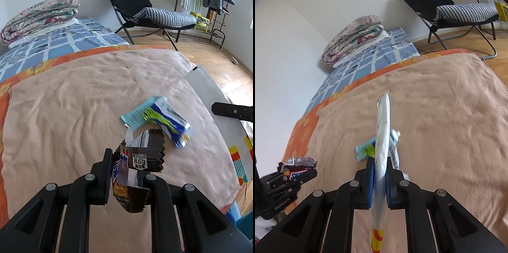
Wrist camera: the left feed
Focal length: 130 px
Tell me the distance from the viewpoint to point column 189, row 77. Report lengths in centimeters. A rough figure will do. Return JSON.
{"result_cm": 18}
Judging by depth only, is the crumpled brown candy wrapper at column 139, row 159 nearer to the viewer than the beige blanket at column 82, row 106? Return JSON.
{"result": true}
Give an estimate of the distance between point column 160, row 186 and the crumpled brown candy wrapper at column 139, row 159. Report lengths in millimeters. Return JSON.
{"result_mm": 27}
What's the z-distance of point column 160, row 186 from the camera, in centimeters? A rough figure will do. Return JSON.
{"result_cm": 7}
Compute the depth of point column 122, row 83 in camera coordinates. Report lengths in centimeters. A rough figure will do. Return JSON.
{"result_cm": 29}
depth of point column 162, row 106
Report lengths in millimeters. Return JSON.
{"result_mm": 241}
